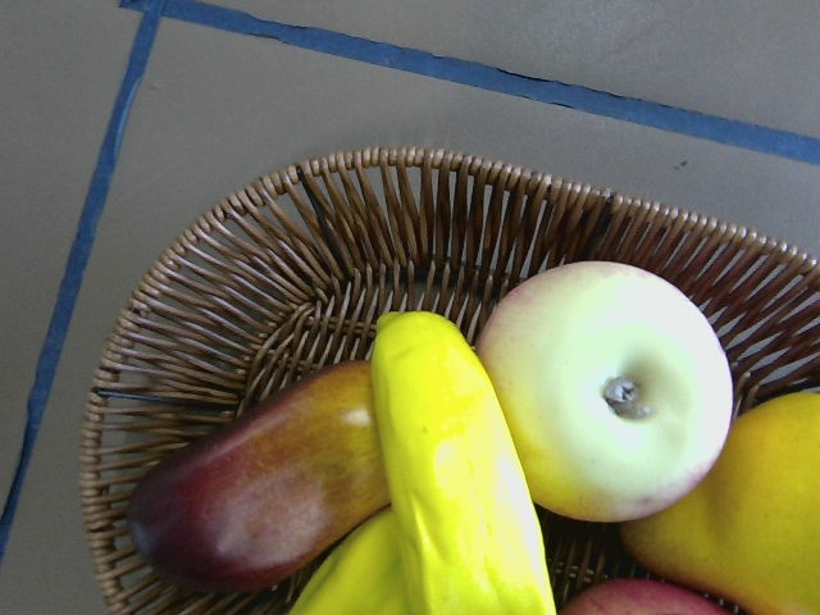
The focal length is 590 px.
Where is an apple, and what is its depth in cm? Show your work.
Pixel: (601, 385)
Opposite edges: (569, 265), (660, 510)
Size in pixels = √((660 − 569)² + (510 − 265)²) = 261 px
Physical size ≈ 7.5 cm
Distance = focal length × physical size / size in pixels = 590 × 7.5 / 261 = 17.0 cm
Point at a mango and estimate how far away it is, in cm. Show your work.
Pixel: (255, 493)
Opposite edges: (233, 423), (312, 558)
Size in pixels = √((312 − 233)² + (558 − 423)²) = 156 px
Physical size ≈ 5.1 cm
Distance = focal length × physical size / size in pixels = 590 × 5.1 / 156 = 19.3 cm
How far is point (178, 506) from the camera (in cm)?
19.2
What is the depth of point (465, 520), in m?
0.146
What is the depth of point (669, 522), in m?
0.190
